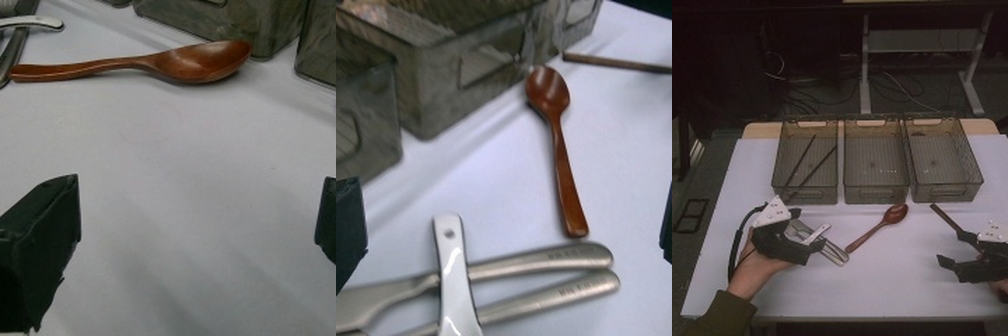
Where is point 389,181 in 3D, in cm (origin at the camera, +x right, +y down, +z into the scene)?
(-7.8, 0.9, 20.3)

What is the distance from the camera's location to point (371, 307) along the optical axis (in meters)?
0.144

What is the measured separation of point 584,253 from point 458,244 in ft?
0.242

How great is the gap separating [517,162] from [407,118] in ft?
0.292

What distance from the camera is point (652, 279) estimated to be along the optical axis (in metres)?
0.184

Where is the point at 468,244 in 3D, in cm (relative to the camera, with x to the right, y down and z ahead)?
(-2.2, 4.6, 18.1)

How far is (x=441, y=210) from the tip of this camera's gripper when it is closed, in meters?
0.093

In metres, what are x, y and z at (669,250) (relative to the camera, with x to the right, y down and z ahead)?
(0.046, 0.023, 0.086)

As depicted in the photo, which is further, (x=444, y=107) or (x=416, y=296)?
(x=444, y=107)

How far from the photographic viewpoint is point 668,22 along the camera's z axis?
488 mm

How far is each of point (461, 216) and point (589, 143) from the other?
13.2 cm

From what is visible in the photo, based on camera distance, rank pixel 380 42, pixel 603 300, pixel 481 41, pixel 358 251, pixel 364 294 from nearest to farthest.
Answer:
1. pixel 358 251
2. pixel 364 294
3. pixel 603 300
4. pixel 380 42
5. pixel 481 41

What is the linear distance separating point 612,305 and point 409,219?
0.417 ft

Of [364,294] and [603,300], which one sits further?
[603,300]

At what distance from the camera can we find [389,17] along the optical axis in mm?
375

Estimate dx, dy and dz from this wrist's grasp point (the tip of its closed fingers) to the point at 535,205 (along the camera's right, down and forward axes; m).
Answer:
(0.018, 0.018, 0.095)

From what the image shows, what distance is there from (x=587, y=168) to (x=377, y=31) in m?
0.178

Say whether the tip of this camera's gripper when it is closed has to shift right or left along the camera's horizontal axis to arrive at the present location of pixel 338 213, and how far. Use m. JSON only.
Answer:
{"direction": "left", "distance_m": 0.042}

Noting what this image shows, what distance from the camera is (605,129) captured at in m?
0.279

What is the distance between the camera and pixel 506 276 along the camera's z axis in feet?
0.551

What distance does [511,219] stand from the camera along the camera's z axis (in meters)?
0.198

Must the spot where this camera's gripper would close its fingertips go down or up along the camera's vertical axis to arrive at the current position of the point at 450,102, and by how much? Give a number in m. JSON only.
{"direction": "up", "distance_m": 0.057}

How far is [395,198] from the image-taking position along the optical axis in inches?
7.67

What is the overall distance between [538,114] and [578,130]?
0.039 m

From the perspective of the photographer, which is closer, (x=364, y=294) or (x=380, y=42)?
(x=364, y=294)

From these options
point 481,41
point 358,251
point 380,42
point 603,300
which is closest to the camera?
point 358,251

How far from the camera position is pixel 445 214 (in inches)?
7.31
